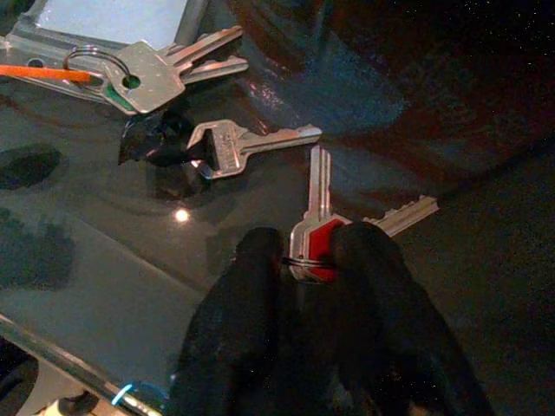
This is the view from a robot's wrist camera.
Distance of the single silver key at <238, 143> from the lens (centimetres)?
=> Roughly 11.6cm.
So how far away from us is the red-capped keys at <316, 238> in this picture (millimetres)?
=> Somewhere near 107mm.
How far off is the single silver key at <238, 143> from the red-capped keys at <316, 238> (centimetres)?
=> My estimate is 4.0cm.
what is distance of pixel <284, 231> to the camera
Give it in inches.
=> Approximately 4.4in.
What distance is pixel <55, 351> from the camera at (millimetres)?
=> Roughly 100mm.
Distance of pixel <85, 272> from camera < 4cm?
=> Nope.
